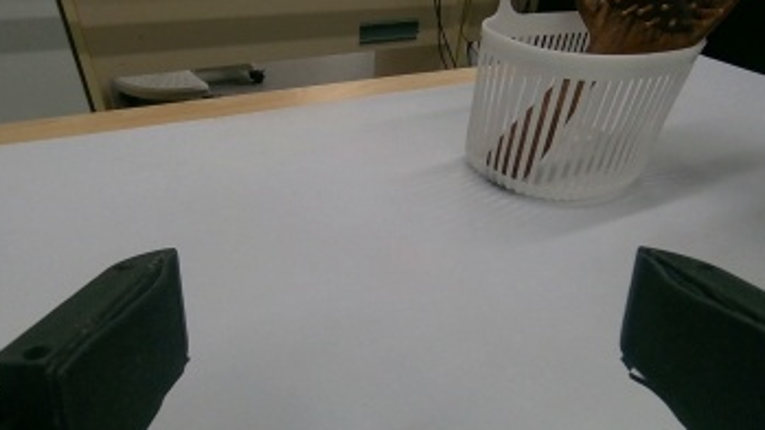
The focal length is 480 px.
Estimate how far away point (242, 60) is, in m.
1.40
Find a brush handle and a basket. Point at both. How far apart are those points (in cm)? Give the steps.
Brush handle: pixel (531, 130), depth ≈ 28.1 cm
Basket: pixel (573, 117), depth ≈ 26.7 cm
Difference in the image plane ≈ 1.9 cm
Depth difference = 28.1 - 26.7 = 1.4 cm
Distance = √(difference in the image plane² + depth difference²) = √(1.9² + 1.4²) = 2.4 cm
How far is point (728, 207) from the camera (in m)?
0.31
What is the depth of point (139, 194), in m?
0.30
